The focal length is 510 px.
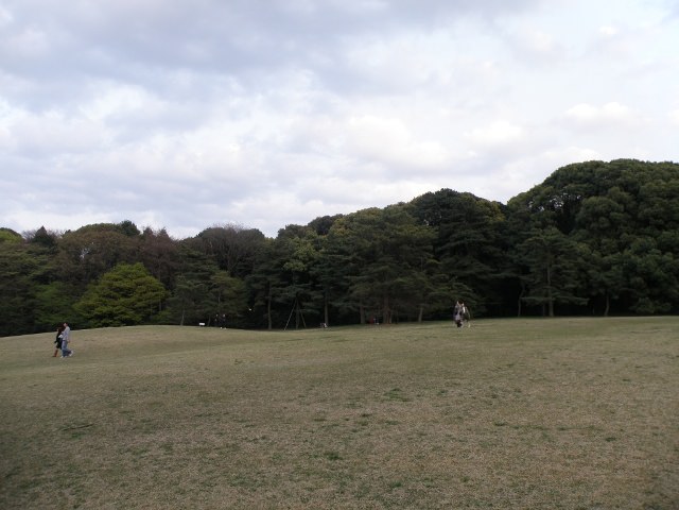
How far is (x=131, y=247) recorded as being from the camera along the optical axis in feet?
189

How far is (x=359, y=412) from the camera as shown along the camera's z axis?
9.05 metres

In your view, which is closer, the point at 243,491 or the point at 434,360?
the point at 243,491

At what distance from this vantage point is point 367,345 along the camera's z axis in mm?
19469

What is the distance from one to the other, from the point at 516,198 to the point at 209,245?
1417 inches

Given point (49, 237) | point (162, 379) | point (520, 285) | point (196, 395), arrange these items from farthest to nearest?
point (49, 237), point (520, 285), point (162, 379), point (196, 395)

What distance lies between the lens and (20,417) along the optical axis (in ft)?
32.9

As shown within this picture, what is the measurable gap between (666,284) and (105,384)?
40.1 metres

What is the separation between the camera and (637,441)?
7051 mm

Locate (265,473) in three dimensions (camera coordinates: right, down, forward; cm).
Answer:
(-94, 279, 651)

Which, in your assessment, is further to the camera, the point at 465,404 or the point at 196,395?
the point at 196,395

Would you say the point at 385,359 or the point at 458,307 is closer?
the point at 385,359

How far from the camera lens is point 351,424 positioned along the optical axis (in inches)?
331

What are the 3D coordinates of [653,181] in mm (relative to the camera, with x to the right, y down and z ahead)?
(26571, -6249, 43156)

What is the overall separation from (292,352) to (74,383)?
748cm

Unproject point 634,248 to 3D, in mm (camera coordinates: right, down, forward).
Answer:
(23392, -546, 40312)

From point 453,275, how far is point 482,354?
103ft

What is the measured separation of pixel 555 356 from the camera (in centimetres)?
1377

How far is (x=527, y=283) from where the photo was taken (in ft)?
152

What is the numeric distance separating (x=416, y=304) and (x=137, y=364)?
24.5m

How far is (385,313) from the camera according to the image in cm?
3831

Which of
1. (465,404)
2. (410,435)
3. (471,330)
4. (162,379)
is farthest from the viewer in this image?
(471,330)

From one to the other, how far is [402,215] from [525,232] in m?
14.1
